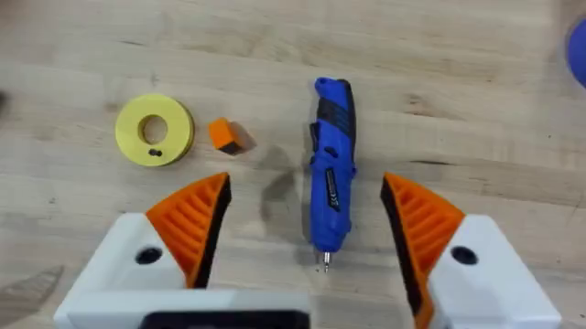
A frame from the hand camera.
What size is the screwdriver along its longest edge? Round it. 20 cm, roughly.
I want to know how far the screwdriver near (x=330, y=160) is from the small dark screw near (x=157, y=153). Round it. I get 21 cm.
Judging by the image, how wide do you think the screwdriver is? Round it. It's about 5 cm across.
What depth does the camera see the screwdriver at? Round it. 38 cm from the camera.
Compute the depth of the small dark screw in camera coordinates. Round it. It's roughly 40 cm from the lens.
